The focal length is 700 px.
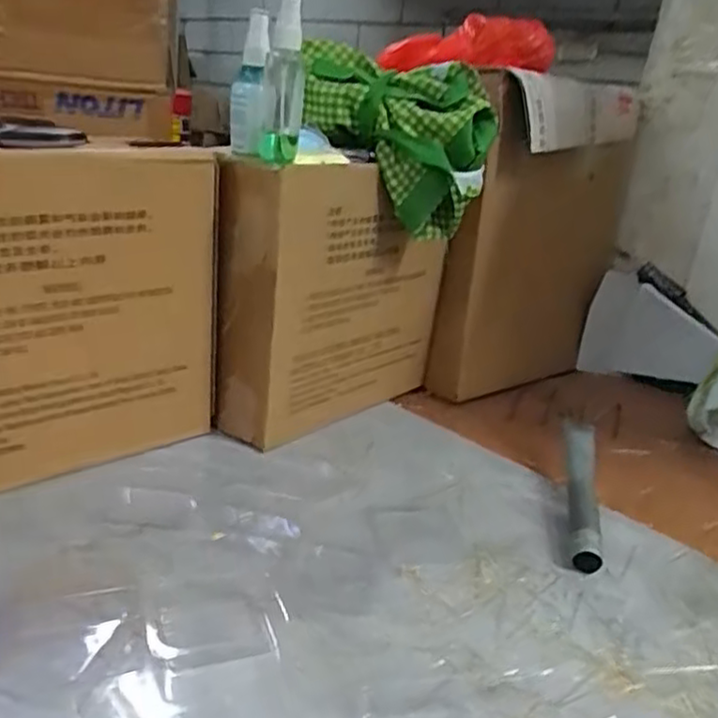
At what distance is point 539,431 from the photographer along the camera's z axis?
83.0cm

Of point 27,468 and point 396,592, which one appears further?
point 27,468

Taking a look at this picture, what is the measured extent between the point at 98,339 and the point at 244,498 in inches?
7.44

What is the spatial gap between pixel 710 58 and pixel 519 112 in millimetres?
324

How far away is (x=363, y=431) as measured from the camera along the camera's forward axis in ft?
2.502

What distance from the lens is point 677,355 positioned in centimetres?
97.5

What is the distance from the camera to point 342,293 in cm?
71.3

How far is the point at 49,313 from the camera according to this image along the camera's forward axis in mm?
574

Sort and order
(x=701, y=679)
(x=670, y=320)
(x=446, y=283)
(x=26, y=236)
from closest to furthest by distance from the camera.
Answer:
(x=701, y=679)
(x=26, y=236)
(x=446, y=283)
(x=670, y=320)

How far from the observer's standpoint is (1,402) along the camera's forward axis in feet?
1.860

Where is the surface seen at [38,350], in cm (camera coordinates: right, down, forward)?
(-26.6, -0.7, 57.6)

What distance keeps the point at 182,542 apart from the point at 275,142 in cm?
35.2

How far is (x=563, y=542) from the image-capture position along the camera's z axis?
59.4 cm

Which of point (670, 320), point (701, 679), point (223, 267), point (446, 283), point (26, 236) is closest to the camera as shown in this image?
point (701, 679)

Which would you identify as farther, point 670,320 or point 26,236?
point 670,320

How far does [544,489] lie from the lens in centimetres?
69.2

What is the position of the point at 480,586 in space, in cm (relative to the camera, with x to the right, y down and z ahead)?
(9.2, 17.3, 53.9)

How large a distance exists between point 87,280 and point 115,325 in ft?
0.163

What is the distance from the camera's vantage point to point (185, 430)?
0.696 m

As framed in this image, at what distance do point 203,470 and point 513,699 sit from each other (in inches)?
12.81

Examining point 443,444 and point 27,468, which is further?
point 443,444

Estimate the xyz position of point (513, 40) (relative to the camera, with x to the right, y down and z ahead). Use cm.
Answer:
(17.4, -35.9, 79.4)

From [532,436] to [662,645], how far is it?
0.346 meters
